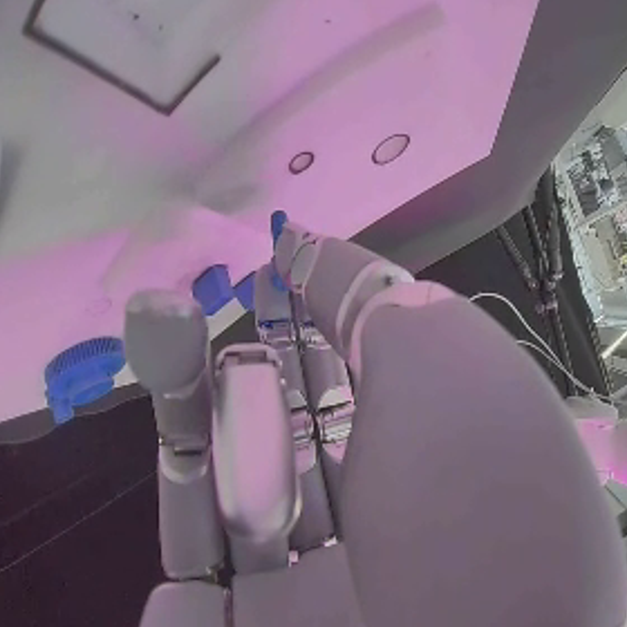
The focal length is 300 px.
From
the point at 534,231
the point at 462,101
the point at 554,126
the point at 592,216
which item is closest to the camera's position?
the point at 462,101

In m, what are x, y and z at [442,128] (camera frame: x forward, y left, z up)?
(0.154, -0.070, 0.088)

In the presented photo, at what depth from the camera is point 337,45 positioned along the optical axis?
0.084 m

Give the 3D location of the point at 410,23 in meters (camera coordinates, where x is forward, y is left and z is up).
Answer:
(0.085, -0.028, 0.082)

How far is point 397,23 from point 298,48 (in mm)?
34

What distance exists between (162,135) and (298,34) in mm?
49

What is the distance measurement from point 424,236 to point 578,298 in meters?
1.259

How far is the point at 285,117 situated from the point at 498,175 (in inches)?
10.44

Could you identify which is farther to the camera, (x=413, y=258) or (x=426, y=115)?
(x=413, y=258)

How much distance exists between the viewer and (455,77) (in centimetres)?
11.6

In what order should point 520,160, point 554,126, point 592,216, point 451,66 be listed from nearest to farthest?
point 451,66 → point 554,126 → point 520,160 → point 592,216

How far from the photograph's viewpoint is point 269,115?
0.334ft

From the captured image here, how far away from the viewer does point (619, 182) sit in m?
1.974

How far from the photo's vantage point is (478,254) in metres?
0.613

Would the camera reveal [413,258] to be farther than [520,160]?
Yes

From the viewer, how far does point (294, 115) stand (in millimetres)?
106

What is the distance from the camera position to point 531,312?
57.1cm

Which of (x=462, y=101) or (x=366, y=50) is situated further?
(x=462, y=101)

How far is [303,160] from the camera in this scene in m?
0.133

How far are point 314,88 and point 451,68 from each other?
0.211ft

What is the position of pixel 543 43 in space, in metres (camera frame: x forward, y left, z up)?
(0.102, -0.106, 0.117)

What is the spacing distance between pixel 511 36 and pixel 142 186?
0.160 m

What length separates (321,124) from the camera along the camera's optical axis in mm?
116
